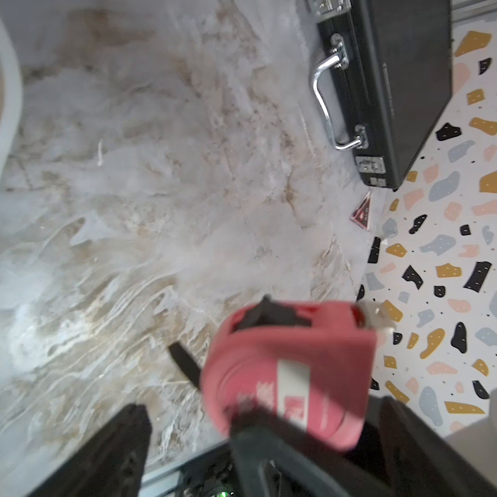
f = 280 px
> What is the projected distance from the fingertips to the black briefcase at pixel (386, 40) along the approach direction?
30.1 centimetres.
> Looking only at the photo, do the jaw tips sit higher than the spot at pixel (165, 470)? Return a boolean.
True.
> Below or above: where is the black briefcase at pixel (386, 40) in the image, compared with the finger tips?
Above.
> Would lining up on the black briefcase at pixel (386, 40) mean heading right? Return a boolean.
True
